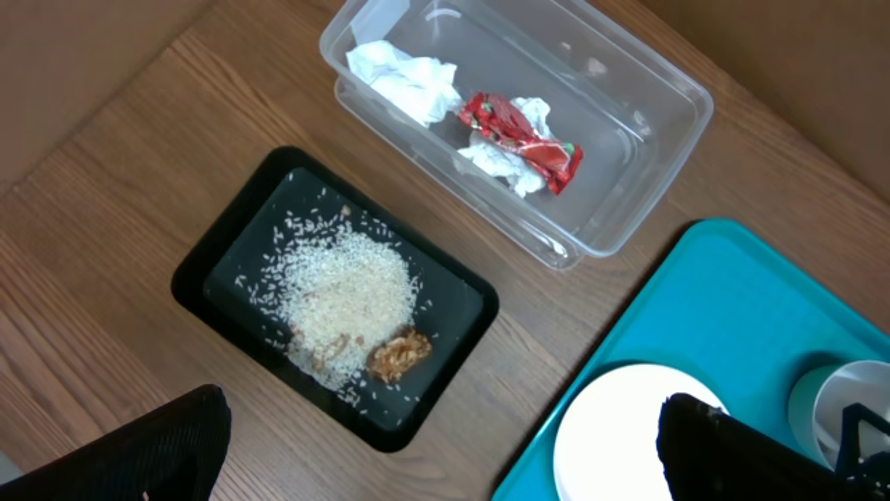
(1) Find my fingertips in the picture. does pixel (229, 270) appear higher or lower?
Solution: higher
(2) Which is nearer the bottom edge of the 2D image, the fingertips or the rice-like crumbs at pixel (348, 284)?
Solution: the fingertips
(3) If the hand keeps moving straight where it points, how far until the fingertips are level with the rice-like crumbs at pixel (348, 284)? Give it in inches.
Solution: ~12.9 in
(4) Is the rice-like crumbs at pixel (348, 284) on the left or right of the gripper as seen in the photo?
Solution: left
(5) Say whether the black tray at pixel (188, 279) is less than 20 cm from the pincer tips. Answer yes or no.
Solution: no
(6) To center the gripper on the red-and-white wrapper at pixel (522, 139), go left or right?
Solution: right
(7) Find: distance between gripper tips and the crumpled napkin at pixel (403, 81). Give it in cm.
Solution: ~41.7 cm
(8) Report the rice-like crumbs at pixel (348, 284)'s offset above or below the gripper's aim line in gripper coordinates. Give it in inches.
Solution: 6.3 in down
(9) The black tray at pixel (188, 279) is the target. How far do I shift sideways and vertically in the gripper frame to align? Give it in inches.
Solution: 10.0 in left / 5.7 in down
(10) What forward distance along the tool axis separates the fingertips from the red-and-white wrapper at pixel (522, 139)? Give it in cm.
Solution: ~36.6 cm
